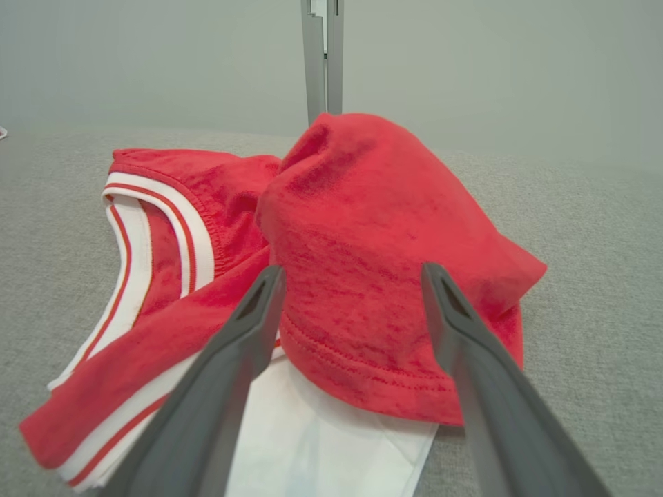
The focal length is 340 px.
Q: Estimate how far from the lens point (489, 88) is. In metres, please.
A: About 0.628 m
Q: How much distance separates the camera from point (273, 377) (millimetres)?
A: About 164 mm
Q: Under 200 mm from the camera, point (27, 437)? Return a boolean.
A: True
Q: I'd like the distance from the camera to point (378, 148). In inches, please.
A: About 6.0 in
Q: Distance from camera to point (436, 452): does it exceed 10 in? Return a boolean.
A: False
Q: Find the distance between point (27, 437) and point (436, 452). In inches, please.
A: About 6.2 in
